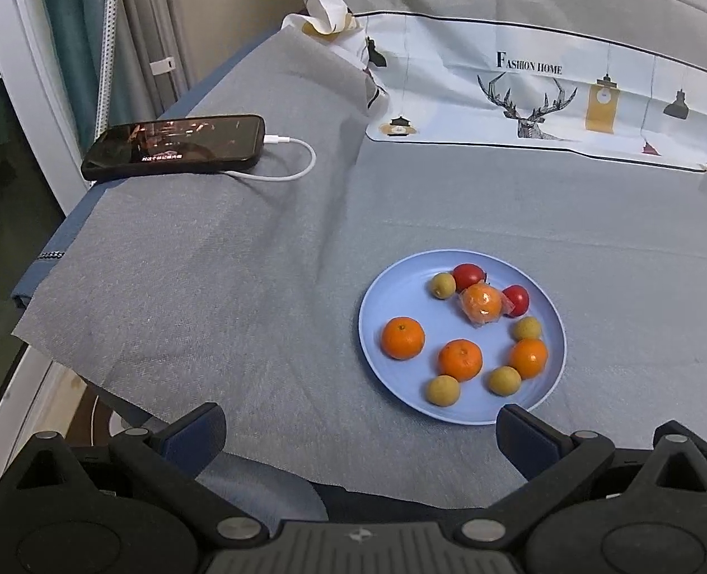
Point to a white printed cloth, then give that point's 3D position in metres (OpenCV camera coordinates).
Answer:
(572,95), at (0.403, -0.362, 0.641)

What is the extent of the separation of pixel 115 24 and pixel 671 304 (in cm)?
95.2

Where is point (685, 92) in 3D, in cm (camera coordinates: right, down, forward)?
(63.5, -39.0, 54.6)

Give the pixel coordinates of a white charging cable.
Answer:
(312, 163)

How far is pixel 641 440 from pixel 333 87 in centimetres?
53.6

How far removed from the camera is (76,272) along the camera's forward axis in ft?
0.779

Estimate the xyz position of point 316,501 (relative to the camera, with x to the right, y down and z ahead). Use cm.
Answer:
(-2.9, 16.3, 28.7)

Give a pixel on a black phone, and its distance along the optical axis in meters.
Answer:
[174,147], 0.321 meters

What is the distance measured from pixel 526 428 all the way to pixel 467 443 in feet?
0.768

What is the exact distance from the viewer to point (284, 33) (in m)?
0.431

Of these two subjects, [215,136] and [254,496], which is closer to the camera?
[254,496]

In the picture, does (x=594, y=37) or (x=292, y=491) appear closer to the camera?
(x=292, y=491)

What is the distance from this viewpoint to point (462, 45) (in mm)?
624

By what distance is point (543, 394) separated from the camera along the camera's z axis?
1.075ft

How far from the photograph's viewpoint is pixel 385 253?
46.9cm

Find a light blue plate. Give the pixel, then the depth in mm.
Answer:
(398, 291), 422 mm

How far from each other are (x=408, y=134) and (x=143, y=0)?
1.970 feet

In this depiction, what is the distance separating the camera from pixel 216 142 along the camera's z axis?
12.96 inches

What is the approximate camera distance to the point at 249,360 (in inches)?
10.85

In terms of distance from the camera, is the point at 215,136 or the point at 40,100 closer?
the point at 215,136

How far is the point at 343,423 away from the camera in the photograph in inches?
12.56
